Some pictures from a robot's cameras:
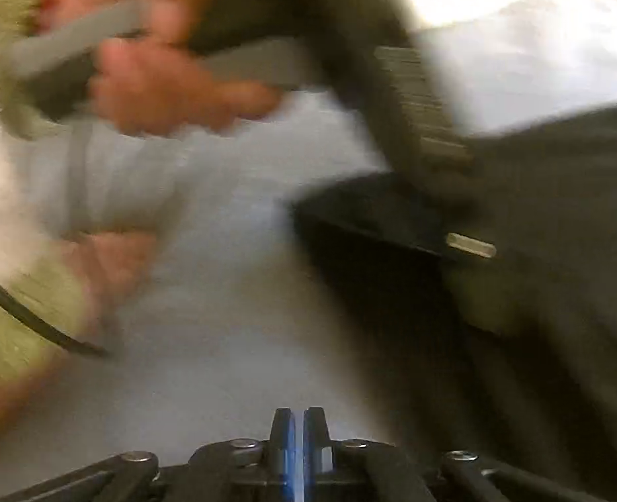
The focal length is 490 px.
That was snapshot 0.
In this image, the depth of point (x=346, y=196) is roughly twenty-five centimetres.
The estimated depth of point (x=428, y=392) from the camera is eighteen centimetres.
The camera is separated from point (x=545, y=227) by twenty-three centimetres.
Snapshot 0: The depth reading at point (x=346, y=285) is twenty-two centimetres.
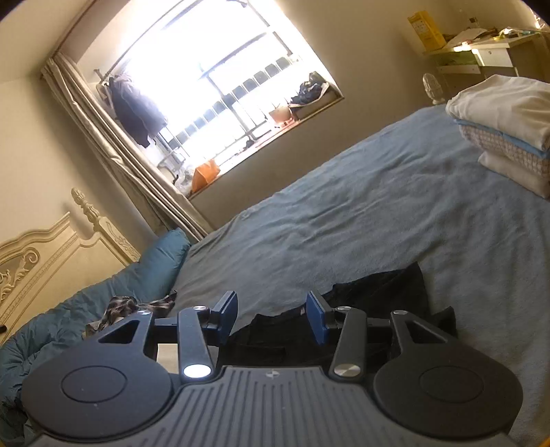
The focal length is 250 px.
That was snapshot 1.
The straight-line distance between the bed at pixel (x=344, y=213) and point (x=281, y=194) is forty-eight centimetres.
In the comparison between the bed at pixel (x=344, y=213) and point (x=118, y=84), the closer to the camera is the bed at pixel (x=344, y=213).
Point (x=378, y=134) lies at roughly ninety-six centimetres from the camera.
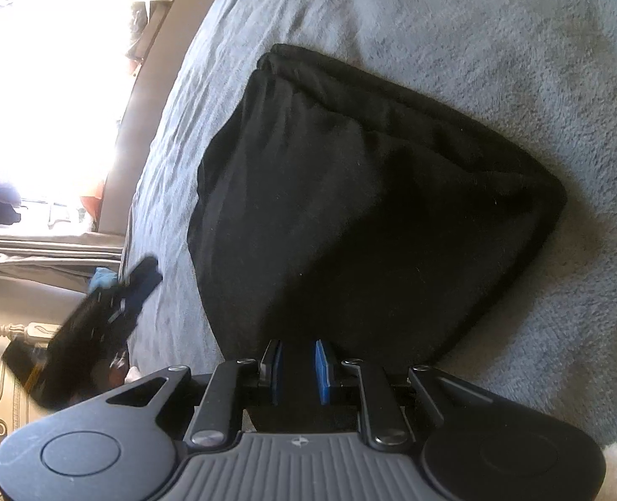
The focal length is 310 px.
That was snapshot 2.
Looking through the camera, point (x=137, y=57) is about one hundred twenty-seven centimetres away.
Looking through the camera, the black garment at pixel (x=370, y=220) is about thirteen centimetres away.
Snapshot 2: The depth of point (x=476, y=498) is three centimetres.
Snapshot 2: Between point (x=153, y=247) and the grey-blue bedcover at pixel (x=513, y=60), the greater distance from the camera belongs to point (x=153, y=247).
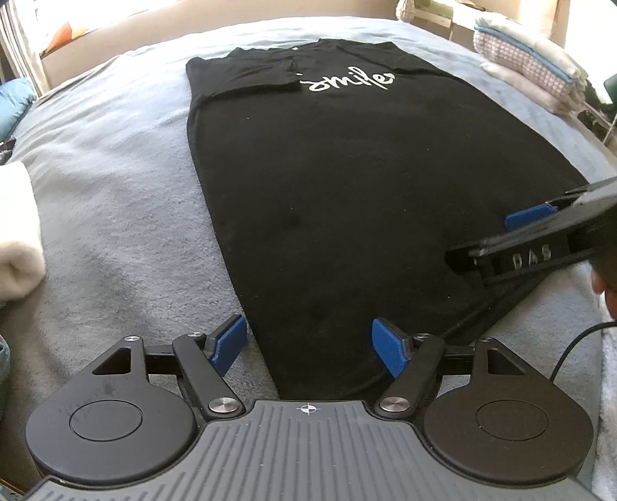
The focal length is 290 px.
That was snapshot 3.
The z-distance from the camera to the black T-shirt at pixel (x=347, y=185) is twenty-two centimetres.
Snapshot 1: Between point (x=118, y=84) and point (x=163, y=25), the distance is seventy centimetres.
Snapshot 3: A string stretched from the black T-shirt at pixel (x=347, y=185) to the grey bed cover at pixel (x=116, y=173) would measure twenty-two centimetres.
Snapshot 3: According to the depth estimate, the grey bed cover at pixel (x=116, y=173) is twenty-three centimetres from the camera.
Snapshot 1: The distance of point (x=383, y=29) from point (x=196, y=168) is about one hundred seventy-two centimetres.
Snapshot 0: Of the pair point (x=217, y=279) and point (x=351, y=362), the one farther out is point (x=217, y=279).
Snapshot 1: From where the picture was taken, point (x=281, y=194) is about one hundred ten centimetres away.
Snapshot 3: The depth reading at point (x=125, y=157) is twenty-five centimetres.
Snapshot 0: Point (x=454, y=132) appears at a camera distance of thirteen centimetres.
